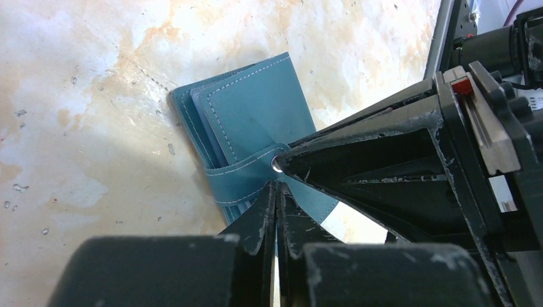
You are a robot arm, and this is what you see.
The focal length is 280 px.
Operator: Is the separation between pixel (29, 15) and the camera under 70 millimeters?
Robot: no
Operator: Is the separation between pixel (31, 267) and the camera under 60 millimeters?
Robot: no
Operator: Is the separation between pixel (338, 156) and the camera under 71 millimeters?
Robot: no
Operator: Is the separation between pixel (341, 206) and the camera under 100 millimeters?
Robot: no
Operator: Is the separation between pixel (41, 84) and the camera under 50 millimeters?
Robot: no
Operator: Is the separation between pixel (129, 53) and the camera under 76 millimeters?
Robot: no
